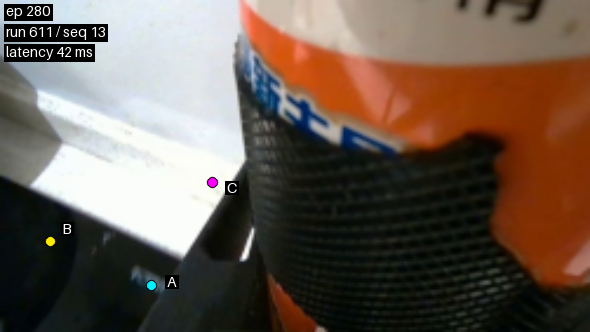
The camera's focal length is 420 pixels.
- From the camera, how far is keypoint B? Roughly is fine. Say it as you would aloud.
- Three hundred fifty-six millimetres
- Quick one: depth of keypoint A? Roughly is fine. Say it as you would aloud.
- Three hundred twenty-three millimetres
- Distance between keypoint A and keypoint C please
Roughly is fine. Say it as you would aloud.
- Ninety-three millimetres
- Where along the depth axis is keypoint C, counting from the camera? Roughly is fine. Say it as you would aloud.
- Three hundred sixty-eight millimetres
